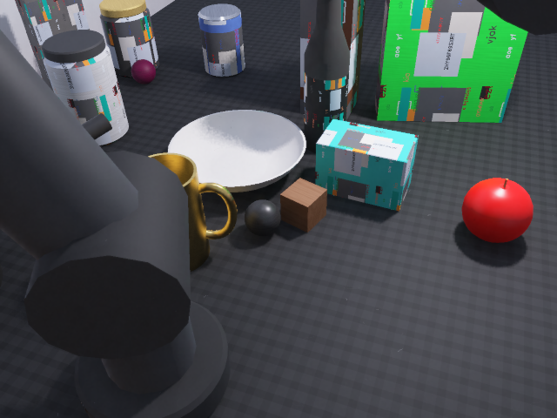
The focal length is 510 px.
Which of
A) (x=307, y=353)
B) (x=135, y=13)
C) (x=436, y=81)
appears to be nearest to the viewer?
(x=307, y=353)

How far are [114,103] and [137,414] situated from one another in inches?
18.90

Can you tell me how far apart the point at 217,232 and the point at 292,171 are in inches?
7.13

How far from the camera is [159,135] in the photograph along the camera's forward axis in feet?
2.587

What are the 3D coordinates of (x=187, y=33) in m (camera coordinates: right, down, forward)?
(-0.195, -0.377, 1.098)

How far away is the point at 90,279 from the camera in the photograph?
305 millimetres

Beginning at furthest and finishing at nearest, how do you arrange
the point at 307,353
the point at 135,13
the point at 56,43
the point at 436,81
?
the point at 135,13, the point at 436,81, the point at 56,43, the point at 307,353

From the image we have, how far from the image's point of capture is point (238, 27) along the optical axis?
2.905 ft

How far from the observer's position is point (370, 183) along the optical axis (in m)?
0.627

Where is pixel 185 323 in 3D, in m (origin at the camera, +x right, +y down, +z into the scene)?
(-0.063, 0.077, 0.345)

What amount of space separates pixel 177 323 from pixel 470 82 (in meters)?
0.594

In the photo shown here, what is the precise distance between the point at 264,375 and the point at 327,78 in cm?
38.1

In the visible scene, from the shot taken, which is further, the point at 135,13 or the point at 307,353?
the point at 135,13

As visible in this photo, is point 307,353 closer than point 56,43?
Yes

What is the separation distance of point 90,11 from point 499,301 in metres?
1.048

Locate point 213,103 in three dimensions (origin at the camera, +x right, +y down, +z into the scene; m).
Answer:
(-0.109, -0.178, 0.861)

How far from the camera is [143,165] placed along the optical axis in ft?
1.228

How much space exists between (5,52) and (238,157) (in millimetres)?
474

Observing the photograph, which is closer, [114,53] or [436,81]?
[436,81]

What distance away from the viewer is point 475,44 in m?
0.711

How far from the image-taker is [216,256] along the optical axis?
0.586m

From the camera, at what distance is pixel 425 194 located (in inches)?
25.97

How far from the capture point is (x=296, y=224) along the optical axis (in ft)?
2.022
